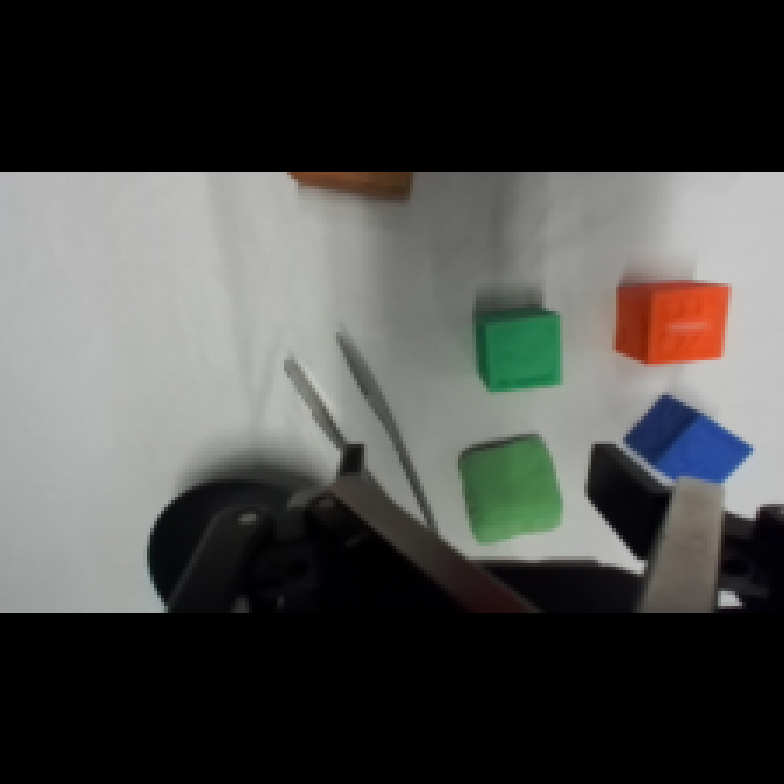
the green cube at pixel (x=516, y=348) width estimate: 2 in.
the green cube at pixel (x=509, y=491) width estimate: 3 in.
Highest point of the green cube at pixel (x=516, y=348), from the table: 2 in.
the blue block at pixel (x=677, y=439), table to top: 2 in.
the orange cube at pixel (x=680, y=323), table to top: 2 in.
